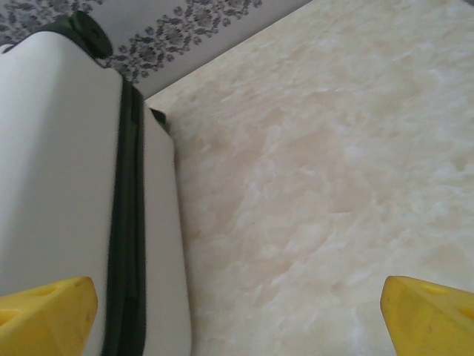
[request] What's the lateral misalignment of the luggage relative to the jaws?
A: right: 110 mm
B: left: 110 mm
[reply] B
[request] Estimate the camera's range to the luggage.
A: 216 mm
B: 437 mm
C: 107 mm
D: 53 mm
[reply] A
